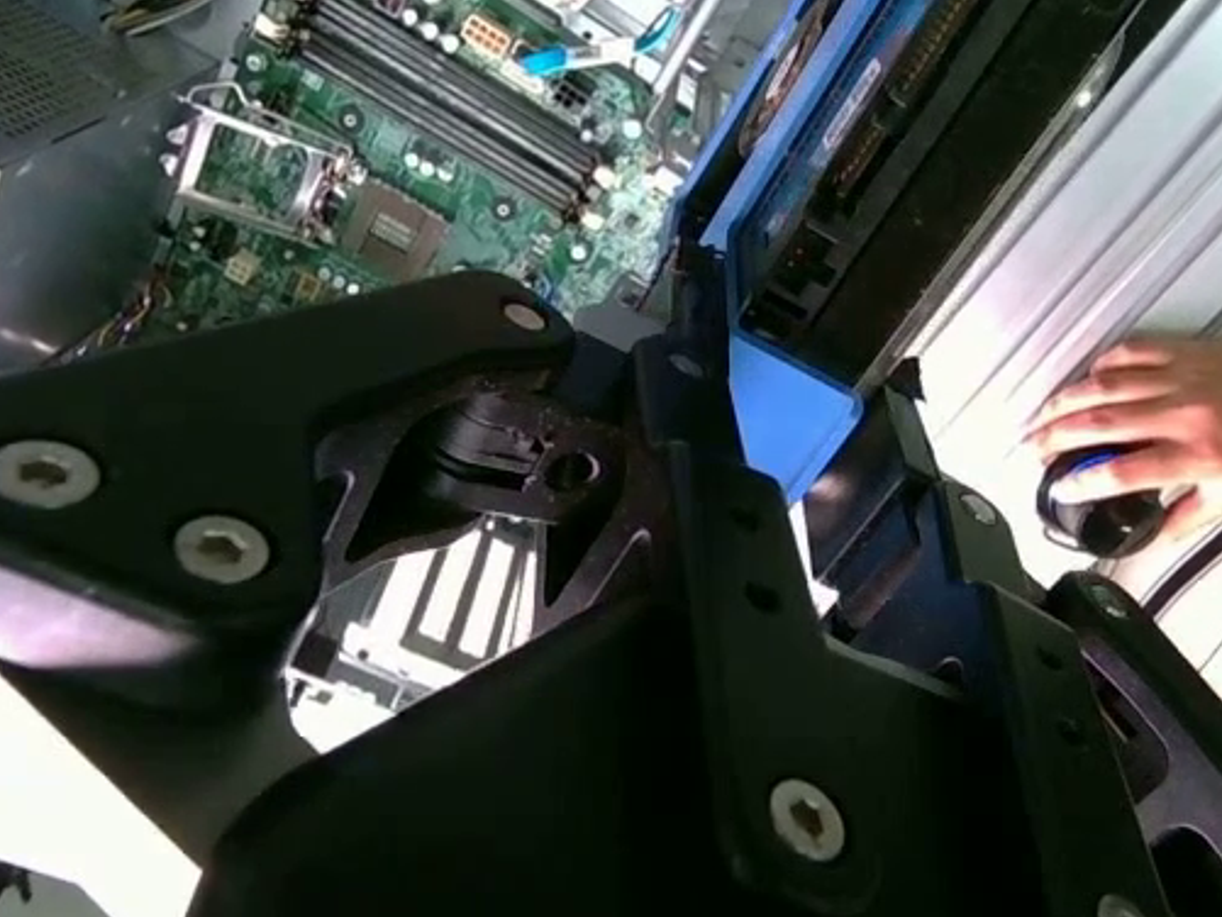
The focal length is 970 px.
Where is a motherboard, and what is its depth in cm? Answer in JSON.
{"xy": [374, 145], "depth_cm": 42.6}
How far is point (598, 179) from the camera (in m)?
0.428
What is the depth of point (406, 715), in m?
0.067
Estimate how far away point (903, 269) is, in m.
0.141
